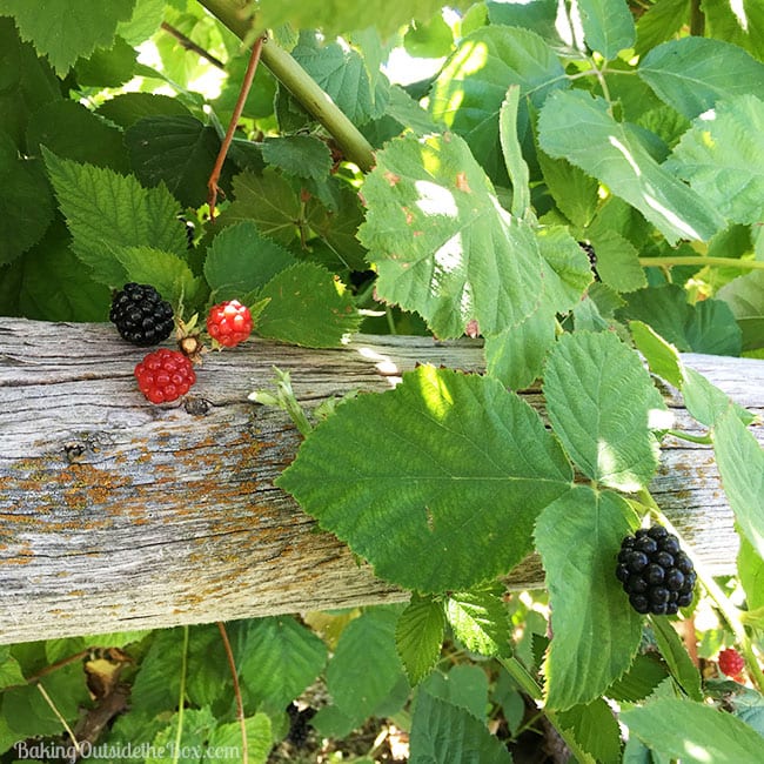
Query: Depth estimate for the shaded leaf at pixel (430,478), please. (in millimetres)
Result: 277 millimetres
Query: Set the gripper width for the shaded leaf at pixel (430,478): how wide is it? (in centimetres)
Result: 5.4 centimetres
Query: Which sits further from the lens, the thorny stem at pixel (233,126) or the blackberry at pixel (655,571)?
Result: the thorny stem
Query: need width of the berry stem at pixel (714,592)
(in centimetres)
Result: 0.4 centimetres
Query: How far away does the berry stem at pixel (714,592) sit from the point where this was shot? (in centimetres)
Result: 30.6 centimetres
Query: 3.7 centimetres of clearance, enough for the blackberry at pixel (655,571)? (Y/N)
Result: Y
